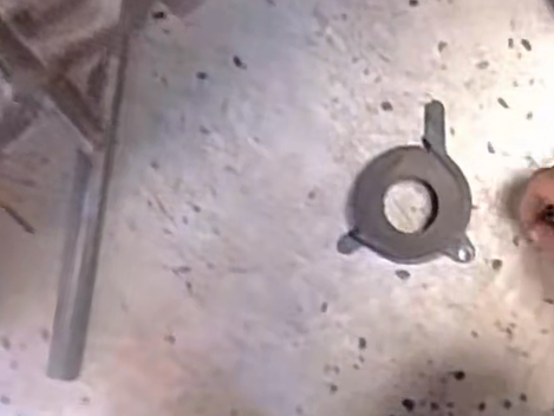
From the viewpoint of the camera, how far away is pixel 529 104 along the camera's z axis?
1.943 ft

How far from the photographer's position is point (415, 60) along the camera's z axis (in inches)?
23.92

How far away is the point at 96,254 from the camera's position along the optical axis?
25.69 inches

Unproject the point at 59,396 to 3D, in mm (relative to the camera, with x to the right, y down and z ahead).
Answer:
(-164, 150, 667)

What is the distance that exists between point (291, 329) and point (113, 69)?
0.24m

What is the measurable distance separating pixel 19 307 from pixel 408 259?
12.02 inches

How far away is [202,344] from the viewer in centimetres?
64.5

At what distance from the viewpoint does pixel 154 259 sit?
2.123 feet

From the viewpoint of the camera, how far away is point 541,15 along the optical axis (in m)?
0.59

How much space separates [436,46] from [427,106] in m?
0.05

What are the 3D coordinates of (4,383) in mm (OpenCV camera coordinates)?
(-206, 139, 677)

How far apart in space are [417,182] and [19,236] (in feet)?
1.02

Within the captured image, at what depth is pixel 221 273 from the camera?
0.64m

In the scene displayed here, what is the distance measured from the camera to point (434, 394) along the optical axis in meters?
0.61

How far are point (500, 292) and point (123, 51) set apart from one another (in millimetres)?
339

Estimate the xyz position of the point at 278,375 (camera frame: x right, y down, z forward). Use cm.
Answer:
(0.4, 13.3, 63.5)

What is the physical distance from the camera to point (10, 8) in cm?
21.4
